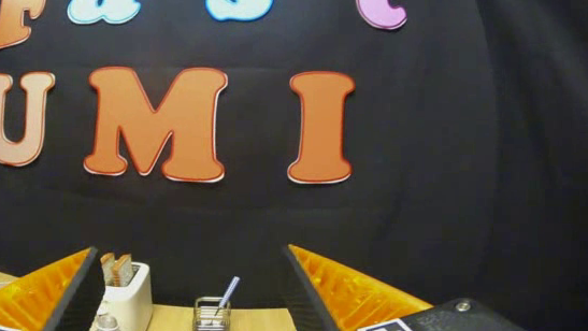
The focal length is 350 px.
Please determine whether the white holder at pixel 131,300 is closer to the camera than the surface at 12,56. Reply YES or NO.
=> YES
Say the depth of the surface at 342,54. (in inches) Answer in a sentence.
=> The camera is separated from the surface at 342,54 by 32.2 in.
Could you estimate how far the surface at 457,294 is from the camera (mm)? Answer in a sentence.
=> Relative to the camera, the surface at 457,294 sits at a depth of 861 mm.
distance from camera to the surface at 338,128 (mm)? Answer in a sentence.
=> The z-distance from the camera to the surface at 338,128 is 809 mm.
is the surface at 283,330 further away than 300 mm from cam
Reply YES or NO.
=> YES
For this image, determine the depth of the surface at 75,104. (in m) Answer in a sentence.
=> The surface at 75,104 has a depth from the camera of 0.727 m.
